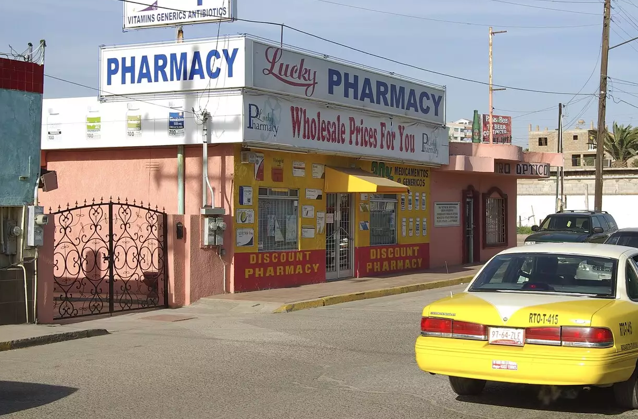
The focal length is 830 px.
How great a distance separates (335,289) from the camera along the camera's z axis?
1948 cm

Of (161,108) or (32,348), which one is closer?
(32,348)

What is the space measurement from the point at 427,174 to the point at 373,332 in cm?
1382

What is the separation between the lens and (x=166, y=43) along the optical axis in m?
19.2

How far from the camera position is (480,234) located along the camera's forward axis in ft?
96.8

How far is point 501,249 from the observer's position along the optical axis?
99.5 feet

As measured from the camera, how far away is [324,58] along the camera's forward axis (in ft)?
68.4

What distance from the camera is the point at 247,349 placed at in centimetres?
1169

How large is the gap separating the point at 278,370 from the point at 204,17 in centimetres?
1255

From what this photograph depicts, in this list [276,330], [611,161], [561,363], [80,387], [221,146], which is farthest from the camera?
[611,161]

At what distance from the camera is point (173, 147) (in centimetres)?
1907

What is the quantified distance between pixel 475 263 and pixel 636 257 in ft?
66.9

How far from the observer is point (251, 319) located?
15.3m

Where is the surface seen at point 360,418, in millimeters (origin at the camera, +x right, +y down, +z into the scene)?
(365, 1840, 7346)

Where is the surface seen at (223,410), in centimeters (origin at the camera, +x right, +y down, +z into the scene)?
(-88, 186, 780)

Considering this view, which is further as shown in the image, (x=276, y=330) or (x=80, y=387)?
(x=276, y=330)

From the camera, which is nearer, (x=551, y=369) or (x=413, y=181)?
(x=551, y=369)

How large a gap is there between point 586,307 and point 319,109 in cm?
1403

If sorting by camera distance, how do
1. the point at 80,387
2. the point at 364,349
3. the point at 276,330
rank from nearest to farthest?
the point at 80,387 → the point at 364,349 → the point at 276,330

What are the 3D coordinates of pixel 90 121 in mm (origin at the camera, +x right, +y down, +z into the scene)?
(-5377, -2066, 19822)

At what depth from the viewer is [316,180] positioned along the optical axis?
69.4 feet

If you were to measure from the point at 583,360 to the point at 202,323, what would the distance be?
924cm

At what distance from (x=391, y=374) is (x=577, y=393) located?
208 cm
